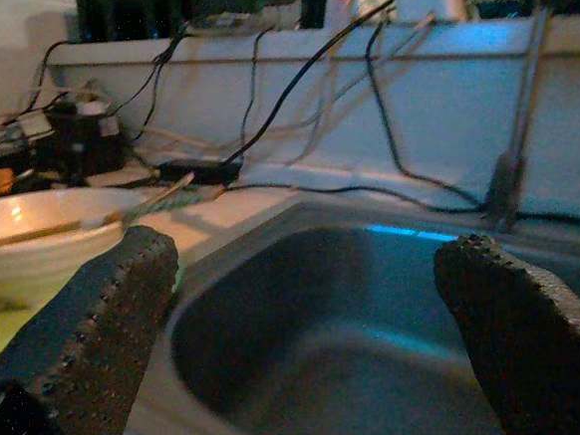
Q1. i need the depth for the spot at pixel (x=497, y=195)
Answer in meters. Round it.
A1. About 0.44 m.

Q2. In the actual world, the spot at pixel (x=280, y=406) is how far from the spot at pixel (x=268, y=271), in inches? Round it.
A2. About 6 in.

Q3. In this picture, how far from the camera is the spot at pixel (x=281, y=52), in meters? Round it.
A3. About 0.57 m.

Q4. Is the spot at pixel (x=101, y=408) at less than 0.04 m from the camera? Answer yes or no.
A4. No.

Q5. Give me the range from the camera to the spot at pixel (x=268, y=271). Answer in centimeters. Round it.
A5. About 45 cm.

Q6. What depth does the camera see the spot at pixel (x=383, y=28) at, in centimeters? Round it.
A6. About 49 cm.

